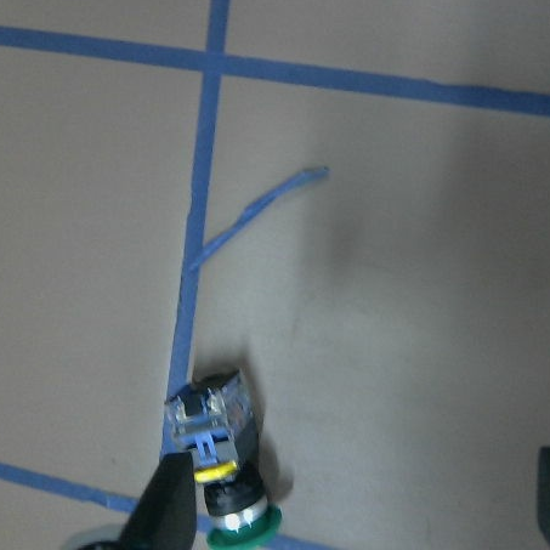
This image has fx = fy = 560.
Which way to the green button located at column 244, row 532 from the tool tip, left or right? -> Left.
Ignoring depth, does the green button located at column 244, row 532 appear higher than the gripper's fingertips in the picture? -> No.
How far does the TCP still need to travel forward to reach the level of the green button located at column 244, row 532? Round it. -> Around 4 in.
